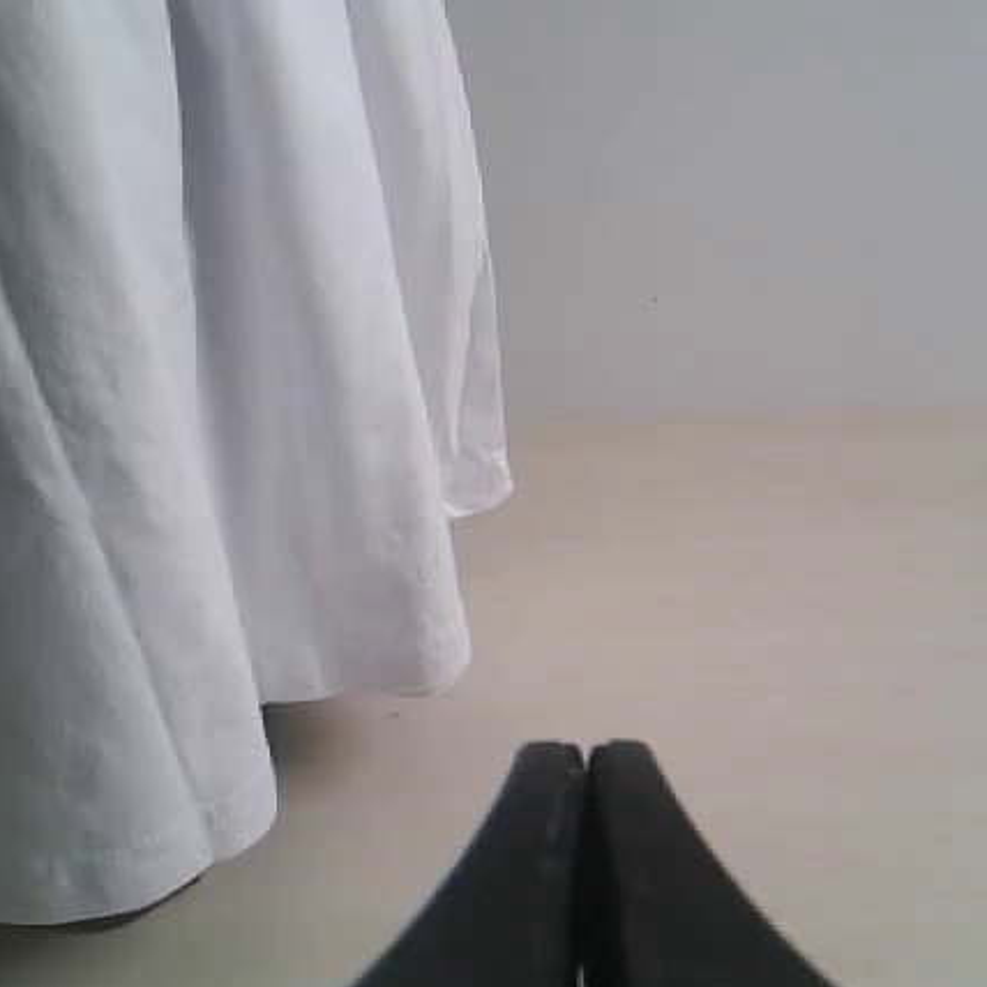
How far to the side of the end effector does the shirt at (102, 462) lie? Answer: left 10.3 centimeters
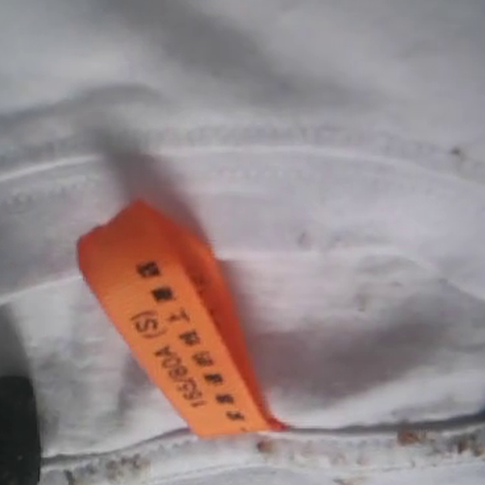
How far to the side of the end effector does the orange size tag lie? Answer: left 1.2 centimeters
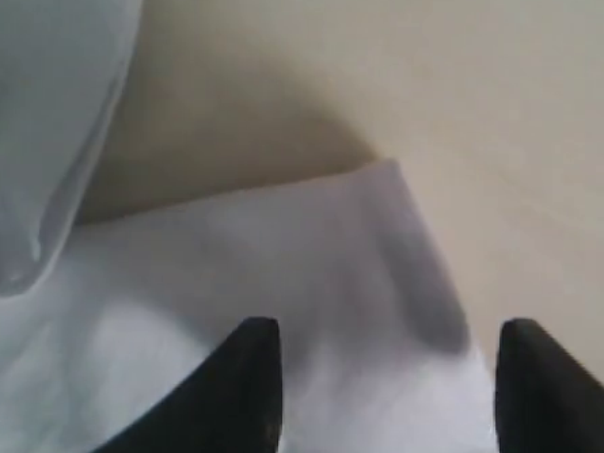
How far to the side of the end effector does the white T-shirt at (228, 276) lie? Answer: left 3.3 centimeters
